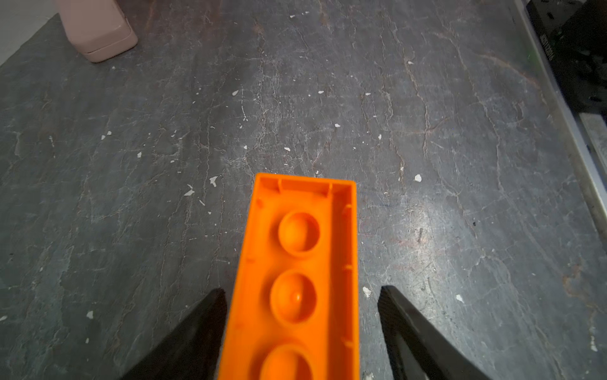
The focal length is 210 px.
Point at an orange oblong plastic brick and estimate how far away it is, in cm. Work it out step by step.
Location: (291, 333)
Edges: (236, 276), (357, 276)
Span in the image = 357 - 236 = 121 px
Real span ≈ 3.4 cm
Distance = focal length × real span / span in the image = 210 × 3.4 / 121 = 5.9 cm
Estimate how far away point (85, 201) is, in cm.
20.6
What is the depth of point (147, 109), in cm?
25.3
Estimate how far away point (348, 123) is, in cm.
23.8
